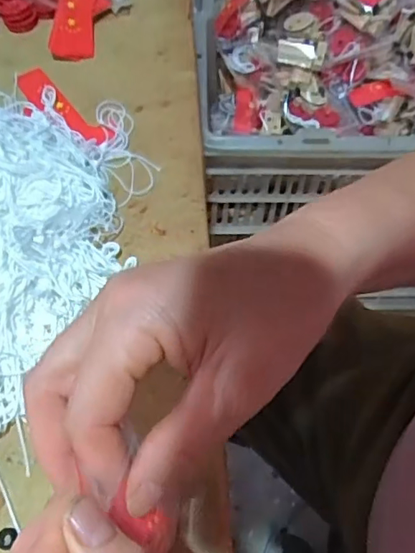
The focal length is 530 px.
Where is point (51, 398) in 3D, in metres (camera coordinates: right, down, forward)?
(-0.058, 0.045, 0.195)

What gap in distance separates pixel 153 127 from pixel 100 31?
0.411 feet

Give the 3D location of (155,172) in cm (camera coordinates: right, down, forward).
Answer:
(-3.8, -7.5, 39.0)

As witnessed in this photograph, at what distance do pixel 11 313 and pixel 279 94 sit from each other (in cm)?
43.9

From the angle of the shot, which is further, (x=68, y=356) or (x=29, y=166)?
(x=29, y=166)

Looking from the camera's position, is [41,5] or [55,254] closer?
[55,254]

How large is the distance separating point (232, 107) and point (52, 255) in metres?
0.39

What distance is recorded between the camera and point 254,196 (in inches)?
23.85

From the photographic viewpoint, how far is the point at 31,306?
0.984ft

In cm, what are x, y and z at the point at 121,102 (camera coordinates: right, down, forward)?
(-6.8, -13.7, 42.7)

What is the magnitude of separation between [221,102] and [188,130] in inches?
10.44

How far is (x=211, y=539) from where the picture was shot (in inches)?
10.10

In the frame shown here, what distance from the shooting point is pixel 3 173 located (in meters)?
0.34

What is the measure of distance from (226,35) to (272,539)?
2.713 feet

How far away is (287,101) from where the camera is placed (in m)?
0.62

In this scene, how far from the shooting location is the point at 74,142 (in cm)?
39.8

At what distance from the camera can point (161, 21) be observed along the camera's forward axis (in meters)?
0.49

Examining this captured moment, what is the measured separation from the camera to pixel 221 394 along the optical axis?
0.600ft

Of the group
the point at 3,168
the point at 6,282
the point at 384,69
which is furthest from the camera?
the point at 384,69

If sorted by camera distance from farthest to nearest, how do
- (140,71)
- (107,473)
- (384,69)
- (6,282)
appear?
(384,69) > (140,71) > (6,282) > (107,473)

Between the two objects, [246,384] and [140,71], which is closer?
[246,384]

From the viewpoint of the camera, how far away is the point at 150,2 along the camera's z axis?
50.0cm

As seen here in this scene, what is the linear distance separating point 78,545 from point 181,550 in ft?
0.38
